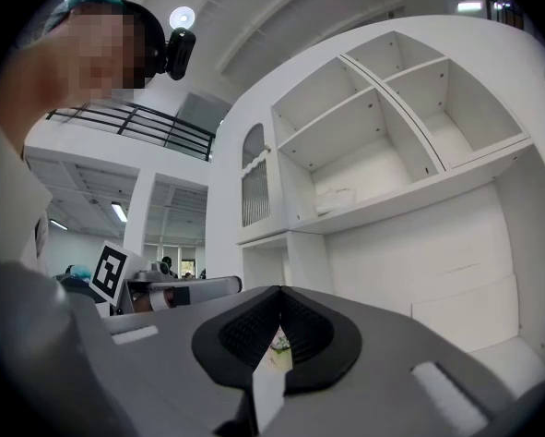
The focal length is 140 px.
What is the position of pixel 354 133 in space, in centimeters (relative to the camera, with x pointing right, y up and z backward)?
(30.6, 31.9, -42.2)

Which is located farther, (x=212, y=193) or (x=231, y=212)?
(x=212, y=193)

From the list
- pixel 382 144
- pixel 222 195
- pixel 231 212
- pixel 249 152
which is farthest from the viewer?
pixel 222 195

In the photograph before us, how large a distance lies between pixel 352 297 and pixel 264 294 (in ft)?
1.702

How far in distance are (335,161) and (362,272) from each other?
1.595 feet

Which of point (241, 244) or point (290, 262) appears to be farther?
point (241, 244)

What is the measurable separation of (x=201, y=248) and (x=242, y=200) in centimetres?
626.1

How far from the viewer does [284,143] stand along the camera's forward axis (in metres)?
0.480

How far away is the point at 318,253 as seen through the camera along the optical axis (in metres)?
0.490

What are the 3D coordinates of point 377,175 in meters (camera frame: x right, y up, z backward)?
(0.401, 0.165, -0.436)

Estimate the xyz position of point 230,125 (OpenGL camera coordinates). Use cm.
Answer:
(-66.9, 141.8, -185.7)

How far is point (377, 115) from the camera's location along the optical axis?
0.335 meters

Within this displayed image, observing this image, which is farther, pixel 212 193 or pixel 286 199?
pixel 212 193

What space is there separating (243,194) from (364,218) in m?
0.489

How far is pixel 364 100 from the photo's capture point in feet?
0.956

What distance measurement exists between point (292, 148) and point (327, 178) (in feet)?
0.724

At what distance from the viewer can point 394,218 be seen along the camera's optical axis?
0.380m

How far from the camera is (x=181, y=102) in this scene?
7.764 ft

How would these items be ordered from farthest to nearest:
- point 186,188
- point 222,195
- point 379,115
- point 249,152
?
point 186,188 > point 222,195 > point 249,152 > point 379,115

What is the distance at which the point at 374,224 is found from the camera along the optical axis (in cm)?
42.9

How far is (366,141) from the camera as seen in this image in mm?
454

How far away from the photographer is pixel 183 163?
179.1 cm

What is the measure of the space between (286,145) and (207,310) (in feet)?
1.771
